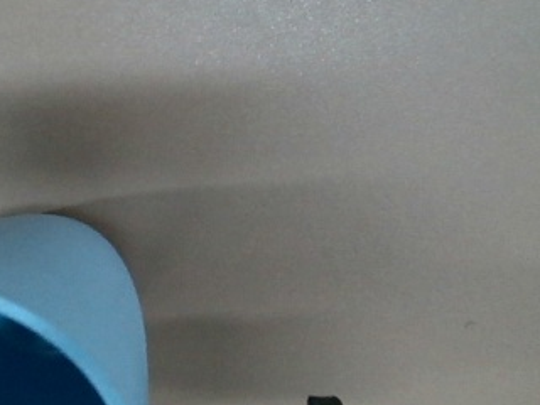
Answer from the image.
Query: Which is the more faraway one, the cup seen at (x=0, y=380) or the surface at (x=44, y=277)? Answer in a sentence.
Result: The cup seen at (x=0, y=380) is more distant.
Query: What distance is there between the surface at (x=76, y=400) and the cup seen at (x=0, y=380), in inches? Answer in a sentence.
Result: It's about 1.1 inches.
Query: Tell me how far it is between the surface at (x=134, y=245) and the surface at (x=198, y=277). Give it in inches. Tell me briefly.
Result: Estimated: 0.9 inches.
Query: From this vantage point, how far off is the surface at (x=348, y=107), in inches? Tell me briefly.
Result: Around 8.3 inches.
